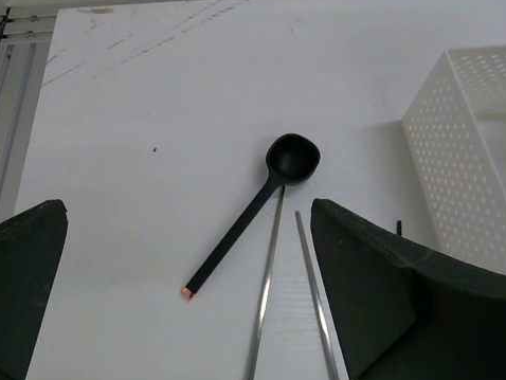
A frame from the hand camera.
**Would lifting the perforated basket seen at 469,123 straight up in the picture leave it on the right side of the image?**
yes

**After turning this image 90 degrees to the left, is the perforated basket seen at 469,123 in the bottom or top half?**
top

